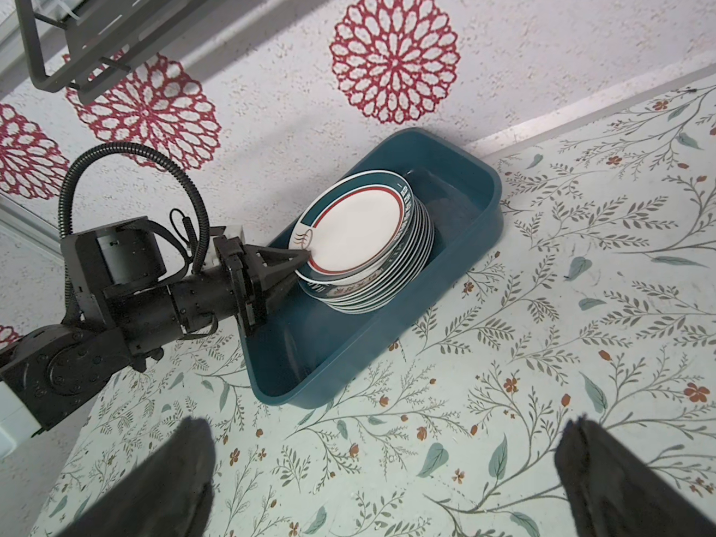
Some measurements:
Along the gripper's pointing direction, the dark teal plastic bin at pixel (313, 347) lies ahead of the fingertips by 12.1 inches.
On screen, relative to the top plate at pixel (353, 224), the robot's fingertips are lower.
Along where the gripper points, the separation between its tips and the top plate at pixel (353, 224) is 15.7 inches.
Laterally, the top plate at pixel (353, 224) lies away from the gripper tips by 2.1 inches to the left.
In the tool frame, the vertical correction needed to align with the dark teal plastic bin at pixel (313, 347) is 10.0 inches down.
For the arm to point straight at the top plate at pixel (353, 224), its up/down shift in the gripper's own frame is 5.2 inches down.
